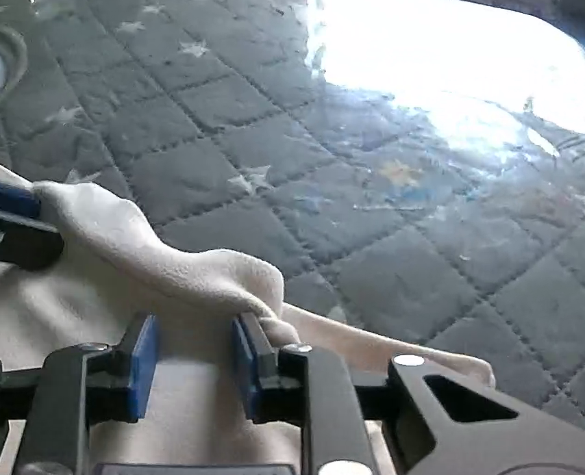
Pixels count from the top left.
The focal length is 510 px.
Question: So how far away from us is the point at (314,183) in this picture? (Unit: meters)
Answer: 0.264 meters

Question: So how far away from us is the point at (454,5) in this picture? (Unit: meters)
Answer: 0.501 meters

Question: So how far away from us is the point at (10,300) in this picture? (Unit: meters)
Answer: 0.160 meters

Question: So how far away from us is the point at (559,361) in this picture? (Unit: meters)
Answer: 0.203 meters

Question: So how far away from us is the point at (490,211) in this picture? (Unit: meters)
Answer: 0.266 meters

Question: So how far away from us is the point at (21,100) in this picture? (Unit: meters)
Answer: 0.301 meters

